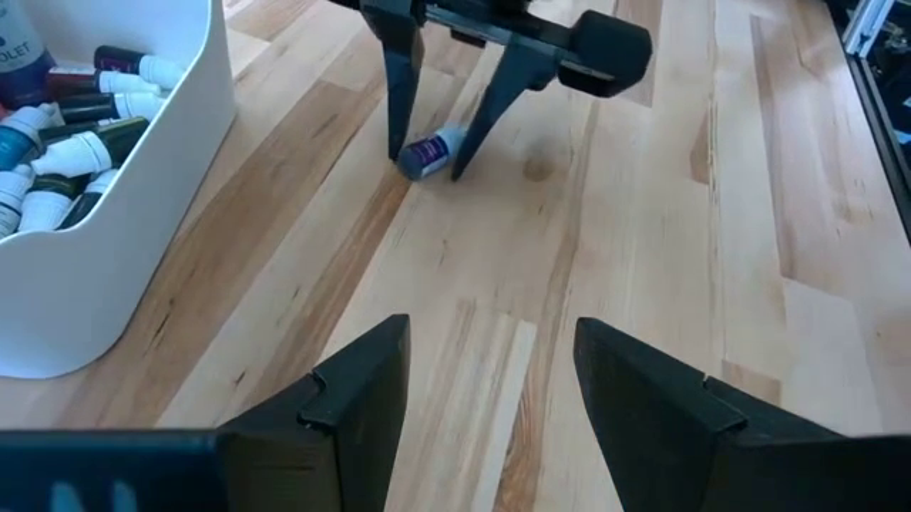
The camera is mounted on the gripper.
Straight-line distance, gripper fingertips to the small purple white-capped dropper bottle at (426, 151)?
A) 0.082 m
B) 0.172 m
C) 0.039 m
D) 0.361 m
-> B
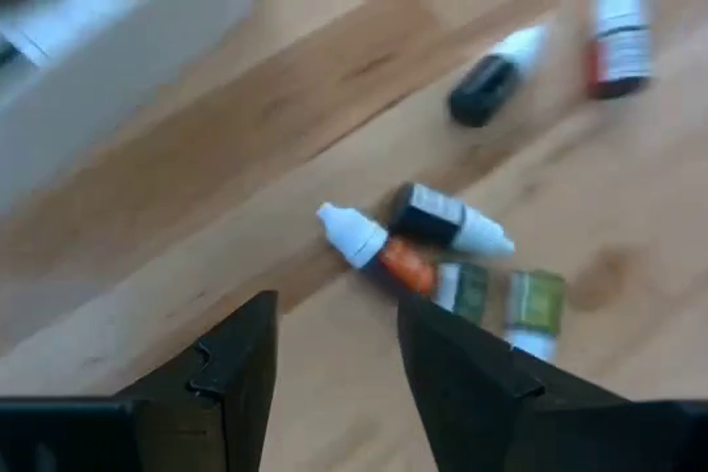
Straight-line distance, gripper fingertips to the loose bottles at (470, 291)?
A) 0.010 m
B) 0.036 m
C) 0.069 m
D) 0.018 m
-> C
